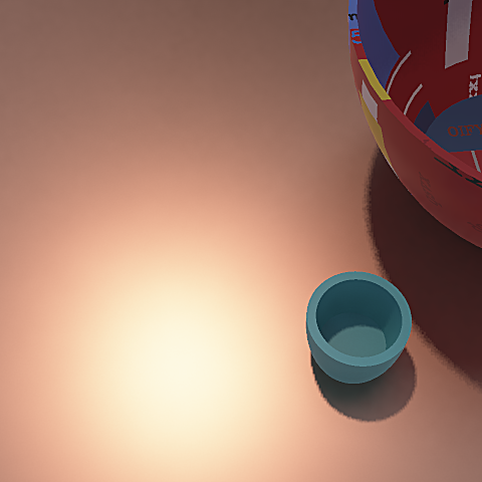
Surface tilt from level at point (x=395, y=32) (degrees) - 65 deg
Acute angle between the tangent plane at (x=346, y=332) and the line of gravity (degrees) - 90 deg
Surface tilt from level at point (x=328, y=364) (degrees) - 85 deg
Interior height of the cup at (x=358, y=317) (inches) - 1.2 inches
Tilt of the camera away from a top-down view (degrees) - 32 deg
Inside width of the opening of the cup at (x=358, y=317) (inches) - 1.6 inches
